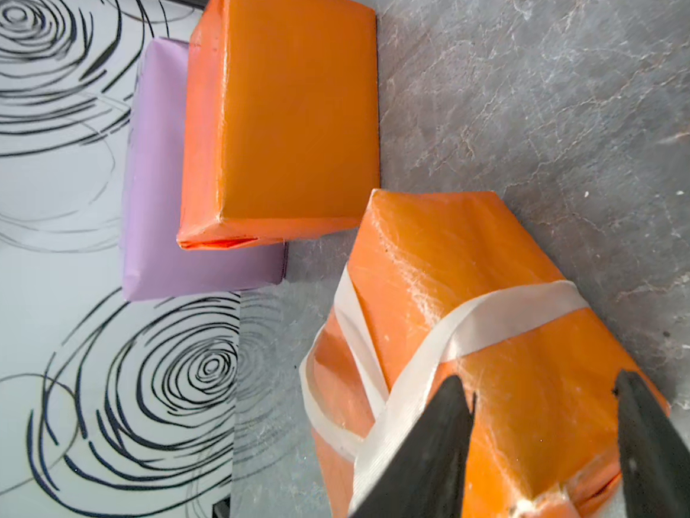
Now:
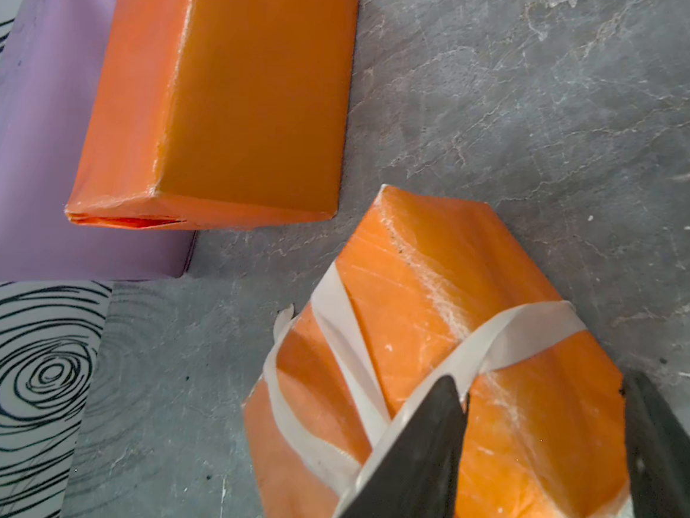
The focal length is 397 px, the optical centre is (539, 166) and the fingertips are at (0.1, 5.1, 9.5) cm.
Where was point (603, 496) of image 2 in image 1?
[565, 473]
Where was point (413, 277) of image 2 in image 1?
[396, 273]
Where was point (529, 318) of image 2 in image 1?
[505, 303]
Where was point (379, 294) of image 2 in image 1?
[376, 291]
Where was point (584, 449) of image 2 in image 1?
[552, 427]
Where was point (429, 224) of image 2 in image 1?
[413, 221]
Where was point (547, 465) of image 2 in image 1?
[504, 444]
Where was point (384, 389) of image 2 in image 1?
[386, 376]
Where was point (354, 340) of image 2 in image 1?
[364, 334]
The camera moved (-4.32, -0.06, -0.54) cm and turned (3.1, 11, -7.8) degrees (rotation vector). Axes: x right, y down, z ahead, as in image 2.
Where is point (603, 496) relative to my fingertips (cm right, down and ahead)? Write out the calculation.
Match in image 1: (565, 473)
Lens distortion: small
Without the rotation = (565, 473) rotated by (-3.1, -11, 7.8) degrees = (442, 510)
Disparity in x = 442 − 603 = -161 px
Pixels from centre = 442 − 539 = -97 px
Depth = (focal length × move right − pixels from centre × move ahead) / disparity = (397 × (-4.32) − (-97) × (-0.54)) / (-161) = (-1715.04 − 52.38) / (-161) = -1767.42 / (-161) = 11.0 cm
Right of the camera ≈ 1.8 cm
Down from the camera ≈ 8.5 cm
Offset = (right, down, depth) − fingertips = (1.8, 8.5, 11.0) − (0.1, 5.1, 9.5) = (1.7, 3.4, 1.5) cm
Between the fingers? no
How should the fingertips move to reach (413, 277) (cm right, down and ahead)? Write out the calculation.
Match in image 1: (396, 273)
Lens distortion: small
Without the rotation = (396, 273) rotated by (-3.1, -11, 7.8) degrees = (282, 280)
Disparity in x = 282 − 413 = -131 px
Pixels from centre = 282 − 539 = -257 px
Depth = (focal length × move right − pixels from centre × move ahead) / disparity = (397 × (-4.32) − (-257) × (-0.54)) / (-131) = (-1715.04 − 138.78) / (-131) = -1853.82 / (-131) = 14.2 cm
Right of the camera ≈ -4.5 cm
Down from the camera ≈ 3.7 cm
Offset = (right, down, depth) − fingertips = (-4.5, 3.7, 14.2) − (0.1, 5.1, 9.5) = (-4.6, -1.4, 4.7) cm
Between the fingers? no
